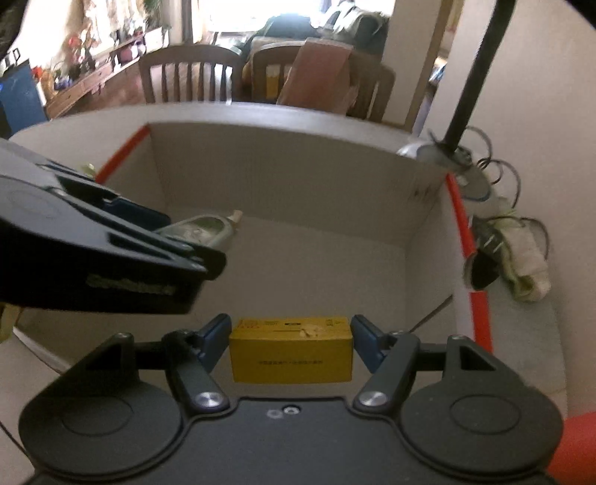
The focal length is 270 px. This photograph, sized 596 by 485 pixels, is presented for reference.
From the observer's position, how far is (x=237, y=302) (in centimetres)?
21.8

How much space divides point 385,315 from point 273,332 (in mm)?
135

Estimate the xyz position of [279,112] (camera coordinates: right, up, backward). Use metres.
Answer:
(-0.018, 0.230, -0.416)

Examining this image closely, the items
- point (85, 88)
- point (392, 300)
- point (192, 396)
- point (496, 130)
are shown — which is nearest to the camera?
point (192, 396)

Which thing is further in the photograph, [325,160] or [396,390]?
[325,160]

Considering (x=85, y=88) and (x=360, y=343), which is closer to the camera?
(x=360, y=343)

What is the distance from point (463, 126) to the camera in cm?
29.9

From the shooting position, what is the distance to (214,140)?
0.21m

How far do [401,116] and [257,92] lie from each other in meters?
1.42

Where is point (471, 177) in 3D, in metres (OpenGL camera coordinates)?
(0.246, 0.103, -0.310)

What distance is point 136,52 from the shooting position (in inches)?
97.12

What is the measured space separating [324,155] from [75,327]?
0.23m

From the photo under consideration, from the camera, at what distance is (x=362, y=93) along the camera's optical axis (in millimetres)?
739

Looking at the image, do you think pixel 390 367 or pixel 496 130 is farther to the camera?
pixel 496 130

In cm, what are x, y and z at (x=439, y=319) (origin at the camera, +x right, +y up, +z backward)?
(10.0, -4.5, -16.3)

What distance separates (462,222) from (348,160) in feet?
0.33

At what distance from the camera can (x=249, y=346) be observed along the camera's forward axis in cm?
11.5

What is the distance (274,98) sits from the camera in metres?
0.80

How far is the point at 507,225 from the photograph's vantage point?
0.29 m

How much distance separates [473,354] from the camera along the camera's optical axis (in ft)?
0.23

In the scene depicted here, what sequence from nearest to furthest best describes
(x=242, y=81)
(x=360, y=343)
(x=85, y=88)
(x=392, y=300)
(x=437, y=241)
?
(x=360, y=343) → (x=437, y=241) → (x=392, y=300) → (x=242, y=81) → (x=85, y=88)

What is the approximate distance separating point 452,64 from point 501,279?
2.365ft

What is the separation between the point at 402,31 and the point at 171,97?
1401 millimetres
